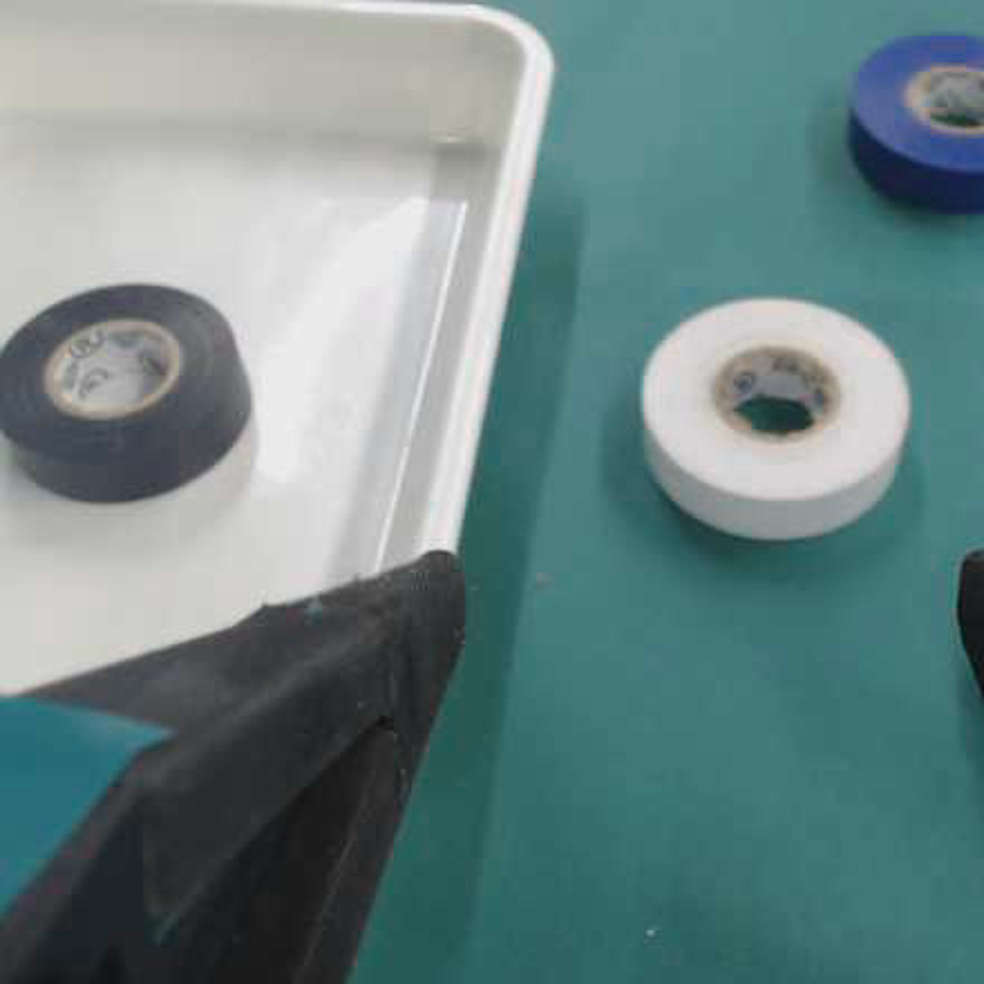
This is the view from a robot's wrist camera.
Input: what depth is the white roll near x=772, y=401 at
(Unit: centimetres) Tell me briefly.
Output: Estimated at 42.6 cm.
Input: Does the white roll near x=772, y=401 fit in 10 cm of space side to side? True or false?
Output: true
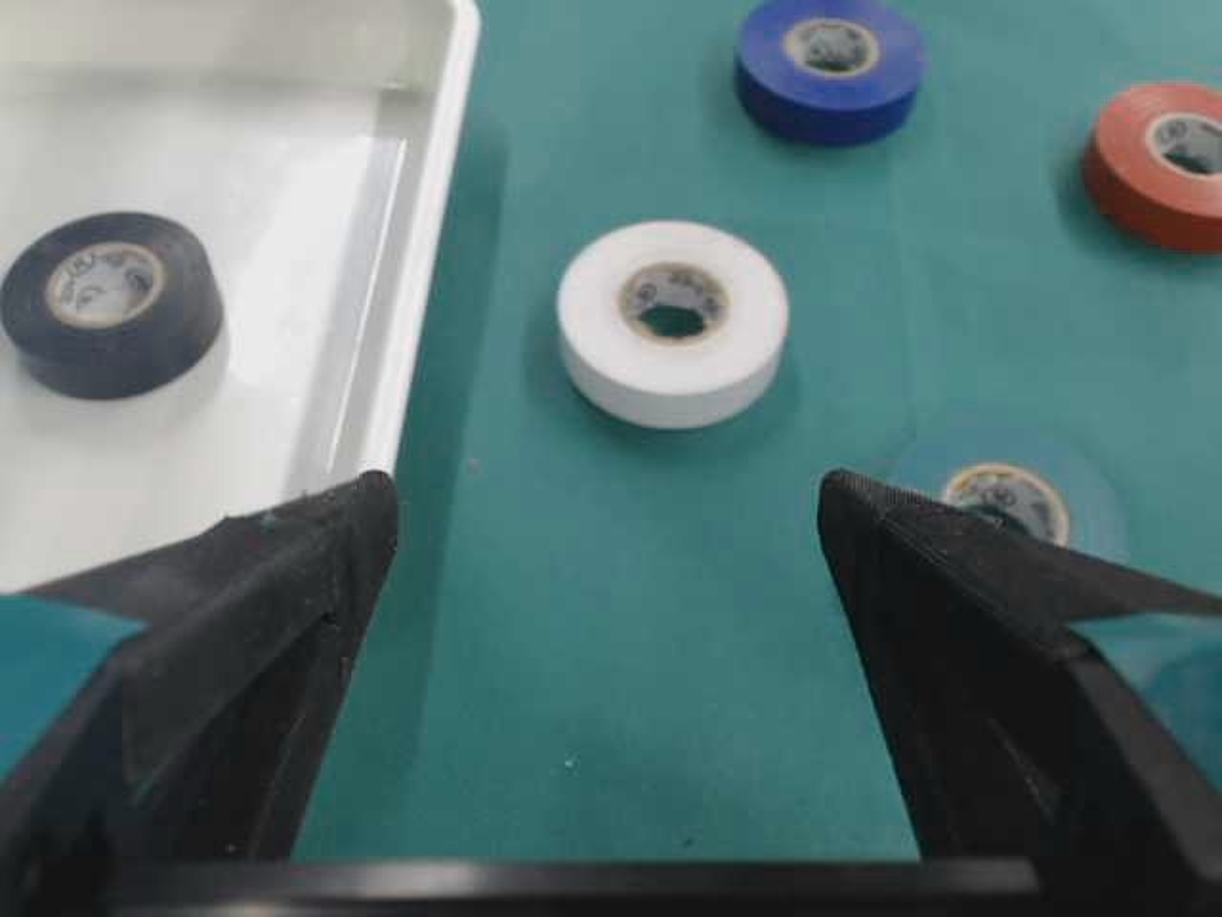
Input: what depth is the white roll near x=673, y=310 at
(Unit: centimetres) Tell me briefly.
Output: Estimated at 41.9 cm.
